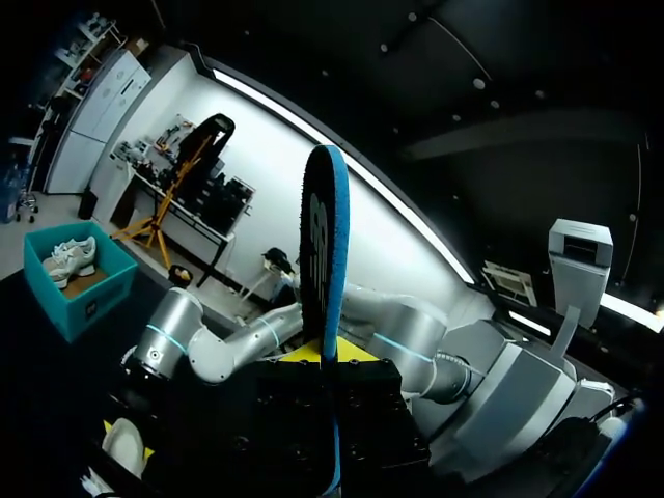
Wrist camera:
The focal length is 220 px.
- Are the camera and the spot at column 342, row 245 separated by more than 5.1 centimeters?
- Yes.
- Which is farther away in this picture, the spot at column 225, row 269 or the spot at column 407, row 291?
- The spot at column 407, row 291.
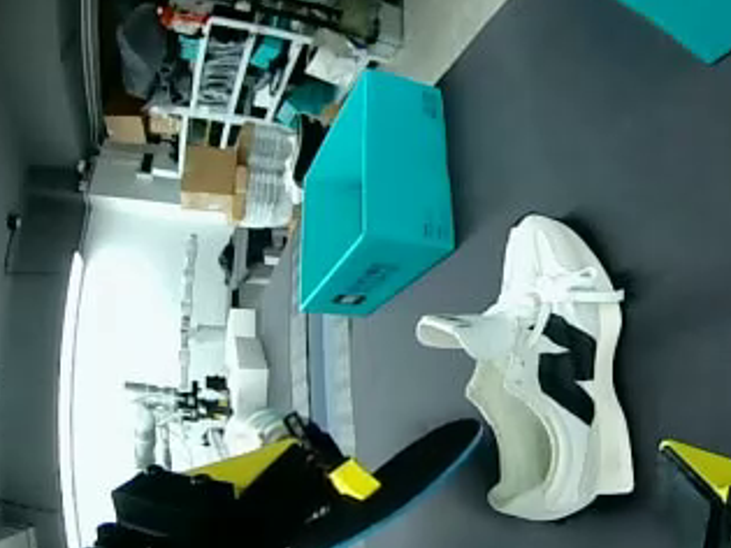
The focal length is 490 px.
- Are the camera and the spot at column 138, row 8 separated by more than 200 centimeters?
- Yes.
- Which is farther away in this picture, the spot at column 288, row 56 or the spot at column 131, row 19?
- The spot at column 288, row 56.
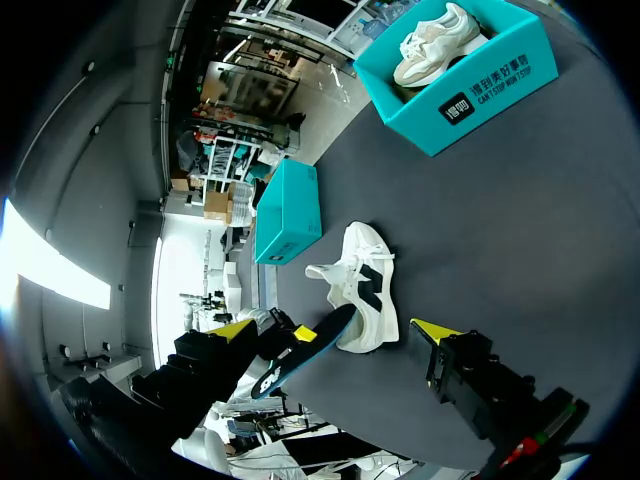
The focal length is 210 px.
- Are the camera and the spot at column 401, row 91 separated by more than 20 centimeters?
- Yes.
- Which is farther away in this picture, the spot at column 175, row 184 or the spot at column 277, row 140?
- The spot at column 175, row 184.
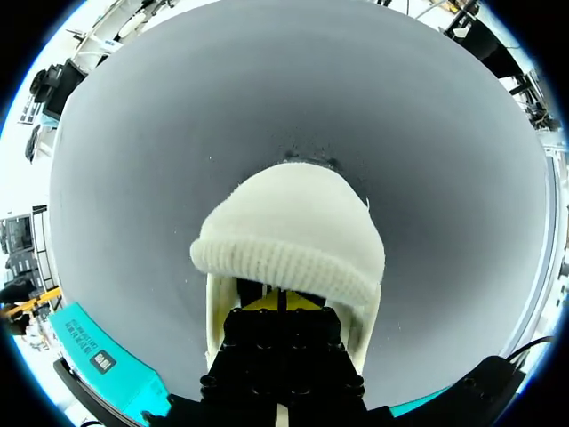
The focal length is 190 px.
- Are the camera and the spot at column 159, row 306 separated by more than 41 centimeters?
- No.
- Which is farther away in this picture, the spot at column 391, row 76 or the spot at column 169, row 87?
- The spot at column 169, row 87.
